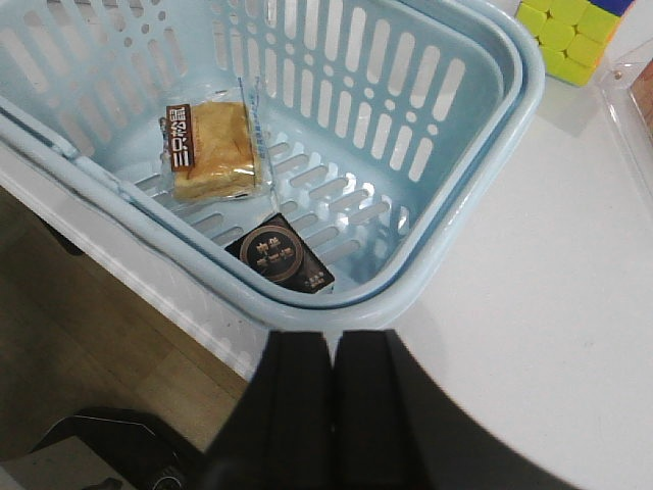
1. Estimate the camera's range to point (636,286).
16.7 inches
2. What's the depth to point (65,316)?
48.4 inches
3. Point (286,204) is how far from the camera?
17.2 inches
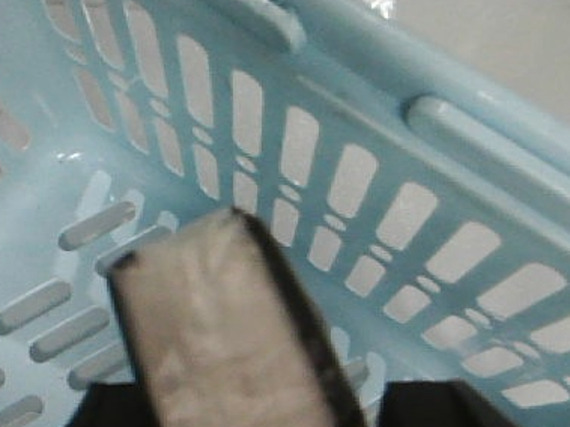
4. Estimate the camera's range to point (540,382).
10.4 inches
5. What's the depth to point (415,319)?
11.6 inches
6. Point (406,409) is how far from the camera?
4.3 inches
